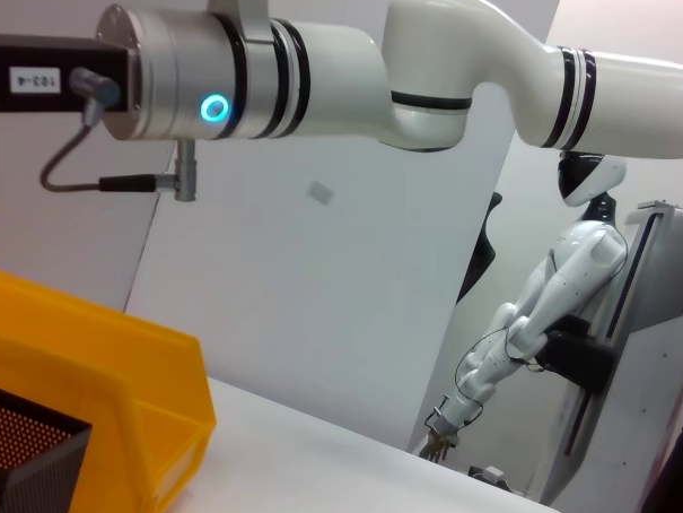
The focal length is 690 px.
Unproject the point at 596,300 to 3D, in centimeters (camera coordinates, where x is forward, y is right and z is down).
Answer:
(200.7, 74.0, 12.7)

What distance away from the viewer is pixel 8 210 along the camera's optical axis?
0.679m

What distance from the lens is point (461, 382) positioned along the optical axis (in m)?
2.097

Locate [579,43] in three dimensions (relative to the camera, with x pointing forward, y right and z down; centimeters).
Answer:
(244.4, 83.4, -74.7)

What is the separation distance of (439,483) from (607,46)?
83.33 inches

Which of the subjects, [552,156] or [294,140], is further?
[552,156]

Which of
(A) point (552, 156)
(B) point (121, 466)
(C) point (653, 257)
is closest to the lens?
(B) point (121, 466)

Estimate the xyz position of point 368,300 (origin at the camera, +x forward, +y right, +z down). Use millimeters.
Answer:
(869, 34, 55)

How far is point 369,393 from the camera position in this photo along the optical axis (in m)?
0.877

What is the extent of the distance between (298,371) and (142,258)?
24.8 cm

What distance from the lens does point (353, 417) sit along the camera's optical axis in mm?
881

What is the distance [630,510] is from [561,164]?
1.061 m

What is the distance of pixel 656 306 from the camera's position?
6.519ft

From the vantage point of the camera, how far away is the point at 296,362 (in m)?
0.881

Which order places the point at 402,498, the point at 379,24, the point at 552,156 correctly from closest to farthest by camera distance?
the point at 402,498 < the point at 379,24 < the point at 552,156

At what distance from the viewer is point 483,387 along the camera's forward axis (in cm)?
204.1

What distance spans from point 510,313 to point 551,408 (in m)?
0.591

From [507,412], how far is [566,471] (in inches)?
20.43

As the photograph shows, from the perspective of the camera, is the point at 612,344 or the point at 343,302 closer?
the point at 343,302

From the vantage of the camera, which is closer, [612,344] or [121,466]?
[121,466]

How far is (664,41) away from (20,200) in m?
2.347

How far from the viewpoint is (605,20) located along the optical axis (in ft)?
7.976

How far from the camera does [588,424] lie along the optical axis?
204.0 cm
